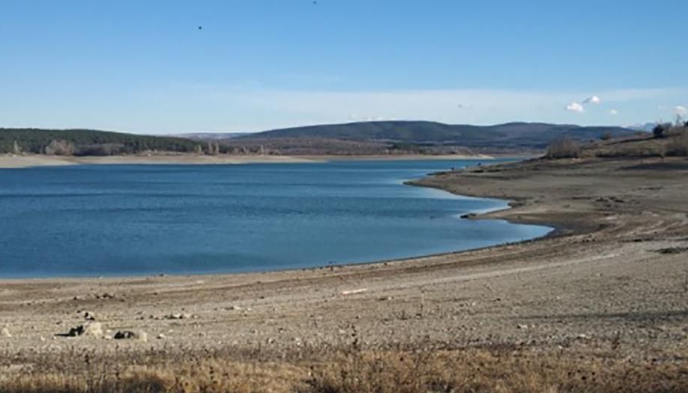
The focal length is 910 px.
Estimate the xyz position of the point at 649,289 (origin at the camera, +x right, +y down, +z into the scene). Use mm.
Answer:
(5394, 1636, 15920)

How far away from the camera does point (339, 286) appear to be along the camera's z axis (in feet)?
65.4

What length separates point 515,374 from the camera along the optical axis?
310 inches

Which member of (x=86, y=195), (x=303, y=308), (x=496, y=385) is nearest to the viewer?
(x=496, y=385)

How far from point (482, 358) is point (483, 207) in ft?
135

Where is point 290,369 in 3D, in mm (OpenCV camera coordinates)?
(-512, 1644, 8645)

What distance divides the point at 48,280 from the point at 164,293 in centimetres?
517

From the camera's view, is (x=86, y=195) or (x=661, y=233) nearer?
(x=661, y=233)

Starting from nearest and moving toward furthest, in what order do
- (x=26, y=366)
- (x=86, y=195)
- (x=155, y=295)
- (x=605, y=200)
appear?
(x=26, y=366) → (x=155, y=295) → (x=605, y=200) → (x=86, y=195)

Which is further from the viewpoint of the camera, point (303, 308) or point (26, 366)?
point (303, 308)

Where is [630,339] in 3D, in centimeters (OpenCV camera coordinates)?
(333, 167, 1049)

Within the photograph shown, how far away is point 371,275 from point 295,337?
34.0 ft

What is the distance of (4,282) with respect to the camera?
23.3 metres

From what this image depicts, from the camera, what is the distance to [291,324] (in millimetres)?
13863

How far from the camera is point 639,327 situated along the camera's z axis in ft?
37.7

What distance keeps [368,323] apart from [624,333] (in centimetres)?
396

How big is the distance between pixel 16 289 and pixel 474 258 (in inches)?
467

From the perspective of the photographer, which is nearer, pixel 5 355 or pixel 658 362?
pixel 658 362

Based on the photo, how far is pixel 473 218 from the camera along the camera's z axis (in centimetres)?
4159

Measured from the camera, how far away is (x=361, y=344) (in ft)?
35.5

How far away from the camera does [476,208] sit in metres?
48.7

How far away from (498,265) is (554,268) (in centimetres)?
202

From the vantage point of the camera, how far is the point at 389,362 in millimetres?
8209
